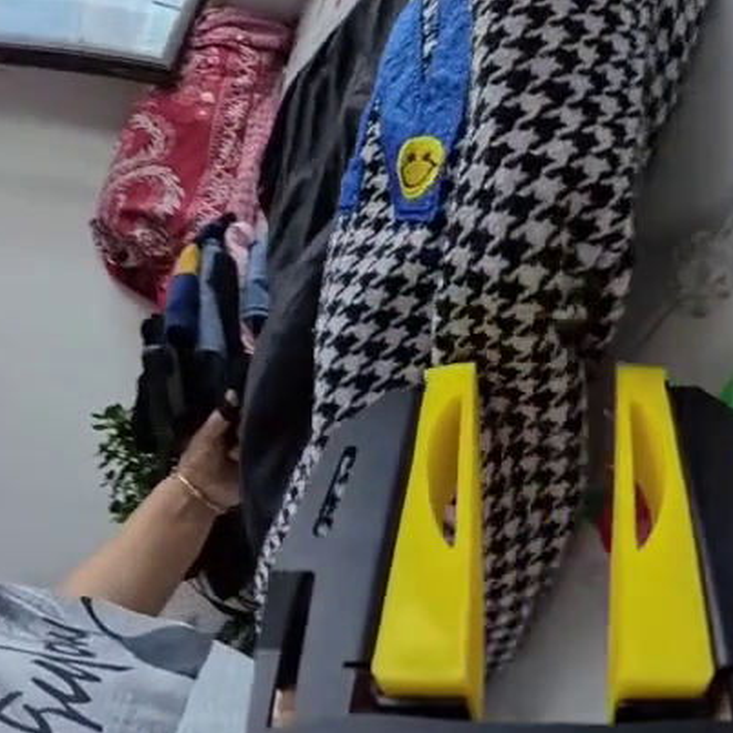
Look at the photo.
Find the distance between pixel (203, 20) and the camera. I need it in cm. 162.9 cm
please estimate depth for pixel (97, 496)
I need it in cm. 171.8 cm
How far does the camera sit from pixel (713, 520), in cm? 6.5 cm
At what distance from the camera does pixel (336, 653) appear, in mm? 66 mm
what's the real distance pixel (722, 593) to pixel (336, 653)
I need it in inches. 2.2 in
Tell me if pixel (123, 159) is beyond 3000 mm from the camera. no
